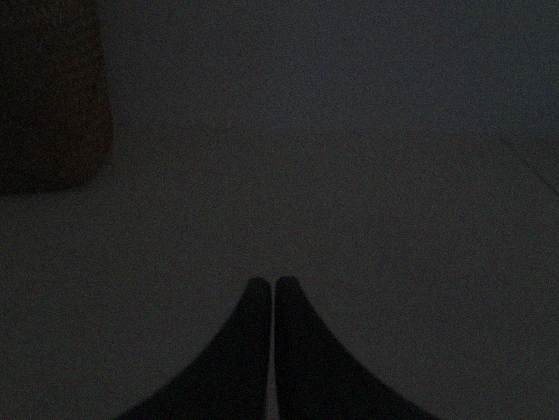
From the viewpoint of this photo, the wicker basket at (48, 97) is 45cm away.
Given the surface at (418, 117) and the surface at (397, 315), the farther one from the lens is the surface at (418, 117).
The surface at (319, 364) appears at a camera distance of 7cm.
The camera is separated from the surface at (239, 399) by 6cm.
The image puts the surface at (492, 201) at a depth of 52cm.
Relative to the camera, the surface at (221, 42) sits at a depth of 60cm.
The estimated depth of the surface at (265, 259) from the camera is 42cm.
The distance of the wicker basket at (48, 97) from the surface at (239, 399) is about 47cm.
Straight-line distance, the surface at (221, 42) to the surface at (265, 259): 34cm.
